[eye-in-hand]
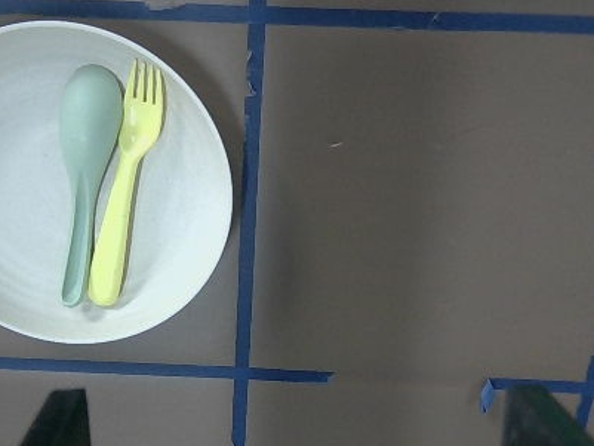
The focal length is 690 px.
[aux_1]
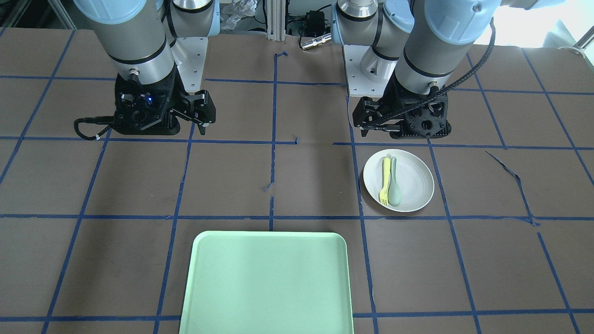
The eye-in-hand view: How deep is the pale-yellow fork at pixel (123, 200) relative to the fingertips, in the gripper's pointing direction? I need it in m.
0.27
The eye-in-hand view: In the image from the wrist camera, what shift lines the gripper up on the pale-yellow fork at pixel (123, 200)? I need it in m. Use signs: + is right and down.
(-0.09, 0.00)
